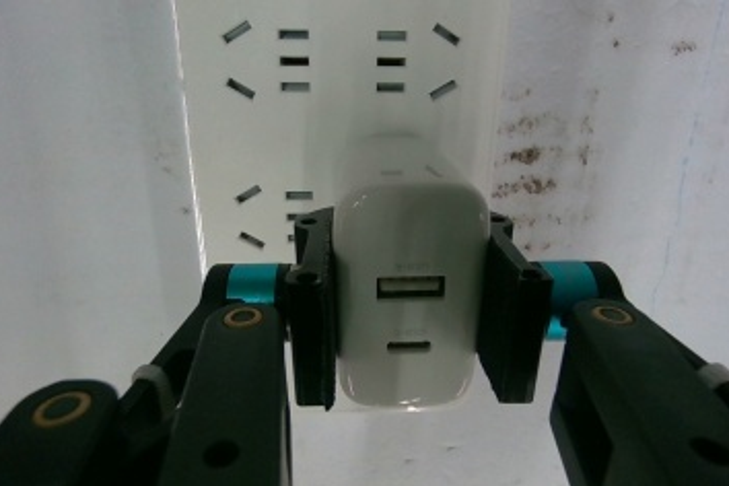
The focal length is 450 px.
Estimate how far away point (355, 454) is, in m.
0.196
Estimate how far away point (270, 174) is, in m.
0.126
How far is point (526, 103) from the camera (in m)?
0.150
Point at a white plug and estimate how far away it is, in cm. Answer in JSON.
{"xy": [412, 217], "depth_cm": 8.7}
